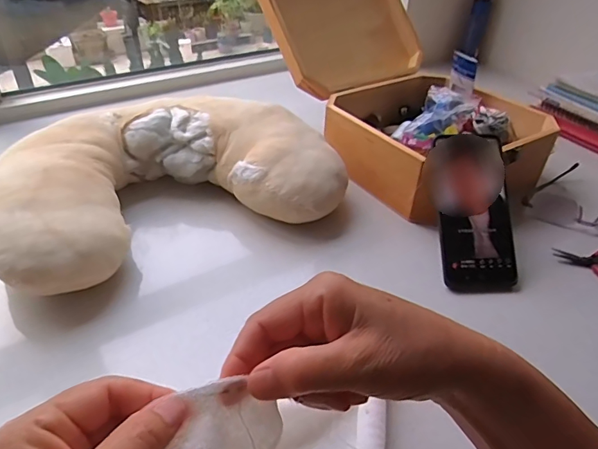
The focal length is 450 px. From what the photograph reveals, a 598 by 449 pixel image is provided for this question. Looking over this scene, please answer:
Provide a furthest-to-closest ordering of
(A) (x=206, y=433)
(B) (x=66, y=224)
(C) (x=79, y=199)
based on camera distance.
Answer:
(C) (x=79, y=199)
(B) (x=66, y=224)
(A) (x=206, y=433)

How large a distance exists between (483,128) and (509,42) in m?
0.477

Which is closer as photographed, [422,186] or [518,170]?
[422,186]

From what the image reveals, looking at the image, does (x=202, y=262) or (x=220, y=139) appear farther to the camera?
(x=220, y=139)

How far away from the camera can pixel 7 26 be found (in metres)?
1.077

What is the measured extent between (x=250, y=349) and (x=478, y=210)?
33.7 cm

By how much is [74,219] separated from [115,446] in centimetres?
29.5

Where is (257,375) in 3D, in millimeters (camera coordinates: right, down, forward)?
(-21, 74, 216)

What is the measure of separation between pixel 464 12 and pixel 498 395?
0.961 m

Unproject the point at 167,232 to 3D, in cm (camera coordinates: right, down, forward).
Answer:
(-15.9, 1.0, 53.4)

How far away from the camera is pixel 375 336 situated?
0.720 feet

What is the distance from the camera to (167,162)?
1.842 feet

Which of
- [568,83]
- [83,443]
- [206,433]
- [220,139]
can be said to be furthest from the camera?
[568,83]

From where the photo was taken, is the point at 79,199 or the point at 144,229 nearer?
the point at 79,199

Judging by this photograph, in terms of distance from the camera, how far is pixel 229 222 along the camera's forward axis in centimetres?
53.4

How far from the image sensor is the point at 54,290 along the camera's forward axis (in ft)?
1.269

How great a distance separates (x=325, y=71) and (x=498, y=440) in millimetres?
598

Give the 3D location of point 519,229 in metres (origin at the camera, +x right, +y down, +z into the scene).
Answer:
(0.291, 0.008, 0.611)

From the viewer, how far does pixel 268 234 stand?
0.518 meters

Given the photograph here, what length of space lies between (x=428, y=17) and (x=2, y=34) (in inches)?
39.63

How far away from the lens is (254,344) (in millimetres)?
228

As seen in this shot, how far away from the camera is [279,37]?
66.7 cm

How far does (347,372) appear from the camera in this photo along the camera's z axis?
0.208m
